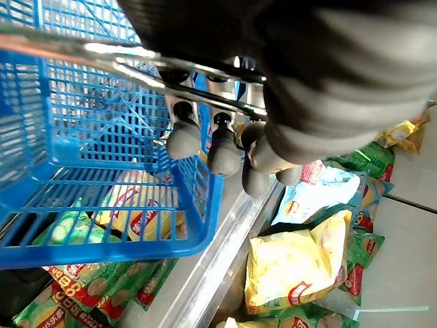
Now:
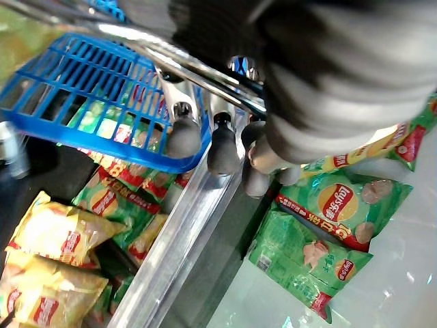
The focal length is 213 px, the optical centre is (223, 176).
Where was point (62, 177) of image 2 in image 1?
[10, 291]
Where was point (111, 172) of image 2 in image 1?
[67, 291]
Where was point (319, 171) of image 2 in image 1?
[276, 308]
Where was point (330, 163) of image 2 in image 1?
[285, 303]
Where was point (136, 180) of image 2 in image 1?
[91, 300]
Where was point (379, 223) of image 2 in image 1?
out of view
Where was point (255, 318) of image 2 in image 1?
out of view
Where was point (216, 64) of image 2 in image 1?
on the gripper
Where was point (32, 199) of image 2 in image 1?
out of view
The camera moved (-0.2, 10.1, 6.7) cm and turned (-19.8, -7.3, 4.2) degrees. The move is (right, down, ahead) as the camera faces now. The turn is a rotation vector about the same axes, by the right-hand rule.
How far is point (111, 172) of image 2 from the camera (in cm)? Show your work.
In image 1: (67, 291)
Lens distortion: small
Without the rotation = (67, 291) rotated by (19.8, 7.3, -4.2) degrees = (124, 211)
Shift in y = 211 − 172 = 39 px
Pixels from centre = 211 − 176 = 35 px
Depth = (focal length × move down − pixels from centre × move ahead) ÷ shift = (213 × 10.1 − 35 × 6.7) ÷ 39 = (2151.3 − 234.5) ÷ 39 = 1916.8 ÷ 39 = 49.1 cm
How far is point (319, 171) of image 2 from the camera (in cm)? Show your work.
In image 1: (276, 308)
Lens distortion: small
Without the rotation = (276, 308) rotated by (19.8, 7.3, -4.2) degrees = (303, 220)
Shift in y = 220 − 171 = 49 px
Pixels from centre = 220 − 176 = 44 px
Depth = (focal length × move down − pixels from centre × move ahead) ÷ shift = (213 × 10.1 − 44 × 6.7) ÷ 49 = (2151.3 − 294.8) ÷ 49 = 1856.5 ÷ 49 = 37.9 cm
